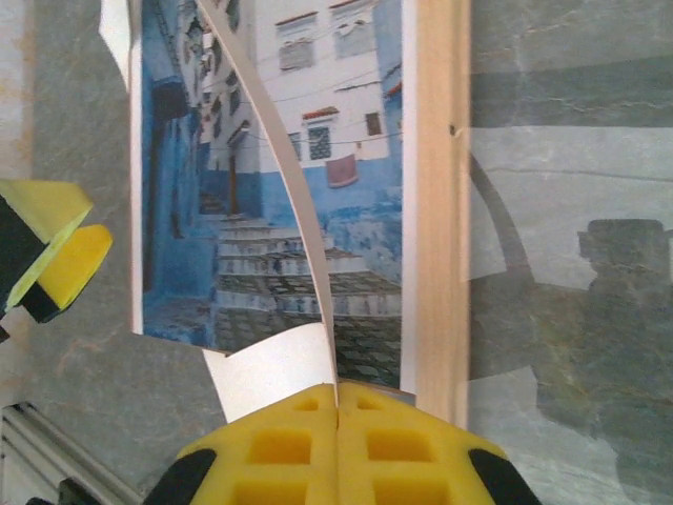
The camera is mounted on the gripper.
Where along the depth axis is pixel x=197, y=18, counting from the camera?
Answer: It's roughly 33.3cm from the lens.
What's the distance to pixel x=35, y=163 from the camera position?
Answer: Roughly 53.5cm.
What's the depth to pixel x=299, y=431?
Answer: About 7.1cm from the camera.
